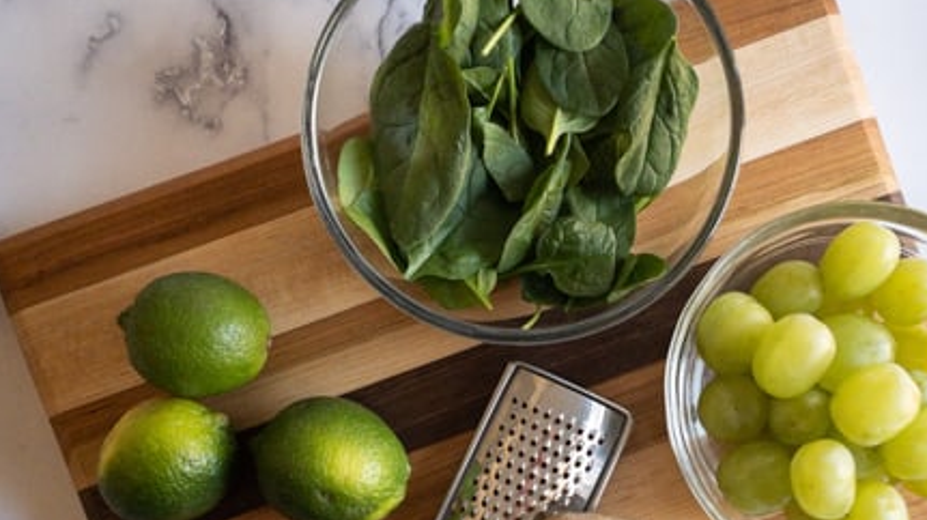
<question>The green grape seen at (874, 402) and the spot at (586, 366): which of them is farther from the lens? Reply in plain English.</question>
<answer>I'd go with the spot at (586, 366).</answer>
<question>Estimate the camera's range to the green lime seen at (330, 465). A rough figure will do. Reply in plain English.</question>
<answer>I'd estimate 66 cm.</answer>
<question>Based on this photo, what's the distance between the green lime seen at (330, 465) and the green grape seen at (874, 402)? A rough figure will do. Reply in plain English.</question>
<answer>My estimate is 20 cm.</answer>
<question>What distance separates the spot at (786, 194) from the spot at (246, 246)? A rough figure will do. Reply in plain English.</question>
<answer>Best guess: 21 cm.</answer>
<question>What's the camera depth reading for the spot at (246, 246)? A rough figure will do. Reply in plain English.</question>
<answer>72 cm, roughly.</answer>
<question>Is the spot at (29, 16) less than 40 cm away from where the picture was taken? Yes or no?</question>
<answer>No</answer>
